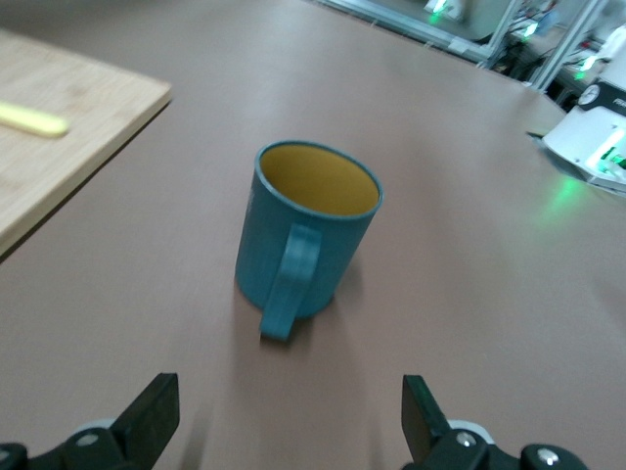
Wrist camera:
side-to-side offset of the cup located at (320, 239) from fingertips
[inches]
Just about 0.5 inches to the right.
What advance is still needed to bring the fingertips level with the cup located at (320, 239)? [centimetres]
Around 5.1 centimetres forward.
